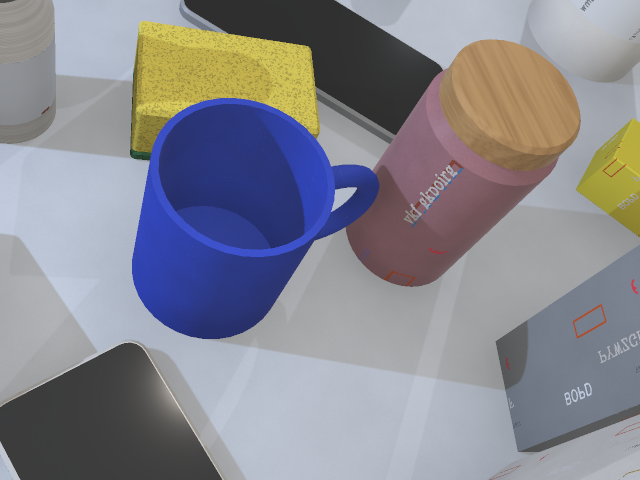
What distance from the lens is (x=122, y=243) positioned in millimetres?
329

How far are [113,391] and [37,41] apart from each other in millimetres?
148

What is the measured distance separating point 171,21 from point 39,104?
111mm

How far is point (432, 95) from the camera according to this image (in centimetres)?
28.6

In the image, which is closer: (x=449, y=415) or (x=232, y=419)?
(x=232, y=419)

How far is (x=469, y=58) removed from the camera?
27.6 cm

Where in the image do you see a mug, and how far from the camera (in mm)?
[237,202], 343 mm

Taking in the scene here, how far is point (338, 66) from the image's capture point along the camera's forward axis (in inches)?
16.35

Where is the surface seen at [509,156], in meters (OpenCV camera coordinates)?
(0.072, -0.032, 0.266)

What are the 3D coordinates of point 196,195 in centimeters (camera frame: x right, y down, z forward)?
(-5.9, -2.1, 33.7)

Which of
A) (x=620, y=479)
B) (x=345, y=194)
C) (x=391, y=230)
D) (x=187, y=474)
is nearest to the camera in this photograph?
(x=620, y=479)

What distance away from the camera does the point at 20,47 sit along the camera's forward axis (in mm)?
285

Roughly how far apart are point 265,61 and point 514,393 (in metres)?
0.21

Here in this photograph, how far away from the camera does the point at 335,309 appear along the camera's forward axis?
13.68 inches

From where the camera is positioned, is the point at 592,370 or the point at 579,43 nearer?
the point at 592,370

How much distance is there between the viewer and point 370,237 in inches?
13.47

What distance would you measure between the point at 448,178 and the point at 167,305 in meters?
0.13

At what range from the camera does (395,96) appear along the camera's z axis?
0.42m
